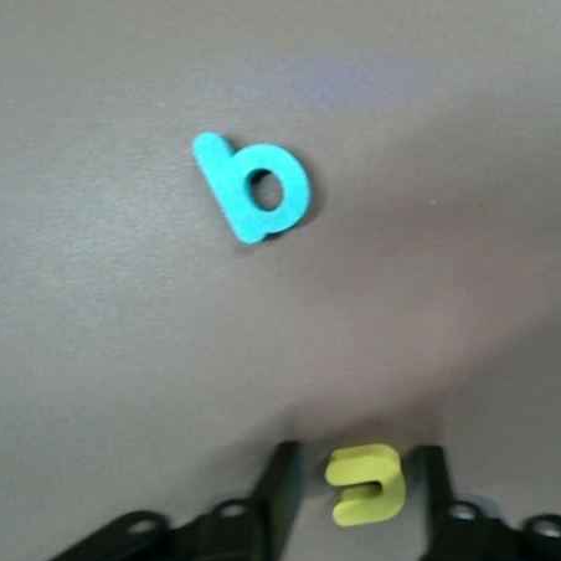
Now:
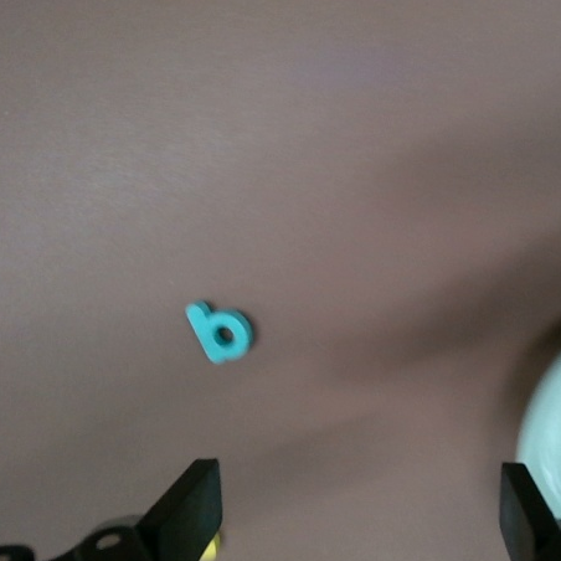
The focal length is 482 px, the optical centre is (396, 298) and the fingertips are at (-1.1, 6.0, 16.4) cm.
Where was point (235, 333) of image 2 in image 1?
[284, 182]
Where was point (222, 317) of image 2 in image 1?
[259, 153]
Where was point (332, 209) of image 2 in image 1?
out of view
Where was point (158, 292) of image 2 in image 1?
[139, 122]
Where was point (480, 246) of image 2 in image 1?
out of view
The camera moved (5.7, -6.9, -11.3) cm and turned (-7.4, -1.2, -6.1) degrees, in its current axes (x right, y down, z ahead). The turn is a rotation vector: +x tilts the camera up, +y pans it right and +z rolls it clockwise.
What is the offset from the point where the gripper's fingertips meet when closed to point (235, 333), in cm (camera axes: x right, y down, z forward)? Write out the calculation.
In image 1: (284, 182)
Lens distortion: small
Without the rotation = (284, 182) rotated by (7.4, 1.2, 6.1) degrees = (307, 103)
Shift in y = 103 - 333 = -230 px
Pixels from centre = 103 - 298 = -195 px
Depth = (focal length × move down - pixels from centre × move ahead) / shift = (482 × (-6.9) - (-195) × (-11.3)) / (-230) = (-3325.8 - 2203.5) / (-230) = -5529.3 / (-230) = 24.0 cm
Right of the camera = (x - centre x) × depth / focal length = (235 - 396) × 24.0 / 482 = -8.0 cm
Down from the camera = (y - centre y) × depth / focal length = (333 - 298) × 24.0 / 482 = 1.7 cm
Offset = (right, down, depth) - fingertips = (-8.0, 1.7, 24.0) - (-1.1, 6.0, 16.4) = (-6.9, -4.3, 7.6) cm
Would the fingertips close on that exact spot? no
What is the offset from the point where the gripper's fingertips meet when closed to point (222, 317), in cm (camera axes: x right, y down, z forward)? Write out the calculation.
In image 1: (259, 153)
Lens distortion: small
Without the rotation = (259, 153) rotated by (7.4, 1.2, 6.1) degrees = (283, 69)
Shift in y = 69 - 317 = -248 px
Pixels from centre = 69 - 298 = -229 px
Depth = (focal length × move down - pixels from centre × move ahead) / shift = (482 × (-6.9) - (-229) × (-11.3)) / (-248) = (-3325.8 - 2587.7) / (-248) = -5913.5 / (-248) = 23.8 cm
Right of the camera = (x - centre x) × depth / focal length = (222 - 396) × 23.8 / 482 = -8.6 cm
Down from the camera = (y - centre y) × depth / focal length = (317 - 298) × 23.8 / 482 = 0.9 cm
Offset = (right, down, depth) - fingertips = (-8.6, 0.9, 23.8) - (-1.1, 6.0, 16.4) = (-7.5, -5.1, 7.4) cm
Would the fingertips close on that exact spot? no
